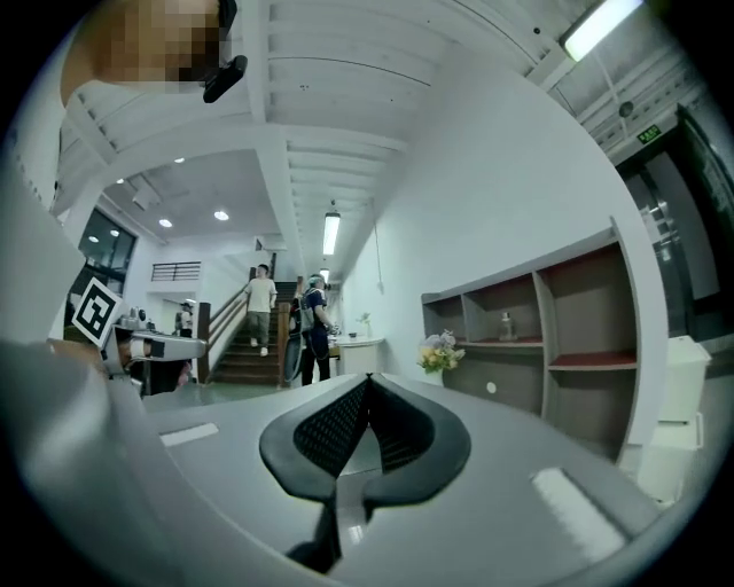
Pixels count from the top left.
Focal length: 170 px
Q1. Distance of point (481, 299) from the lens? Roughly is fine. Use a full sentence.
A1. The camera's distance to point (481, 299) comes out to 68 cm.

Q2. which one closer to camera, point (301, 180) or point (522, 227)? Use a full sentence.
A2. Of point (301, 180) and point (522, 227), nearest the camera position is point (522, 227).

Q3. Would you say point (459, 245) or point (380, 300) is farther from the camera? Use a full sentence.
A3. Between point (459, 245) and point (380, 300), the one lying at greater depth is point (380, 300).

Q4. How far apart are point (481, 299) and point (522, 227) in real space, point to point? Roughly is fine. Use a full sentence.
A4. A straight line from point (481, 299) to point (522, 227) would be 34 cm long.

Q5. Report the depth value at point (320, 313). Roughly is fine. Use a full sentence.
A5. The camera sees point (320, 313) at a depth of 164 cm.

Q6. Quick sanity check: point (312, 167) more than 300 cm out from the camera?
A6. no

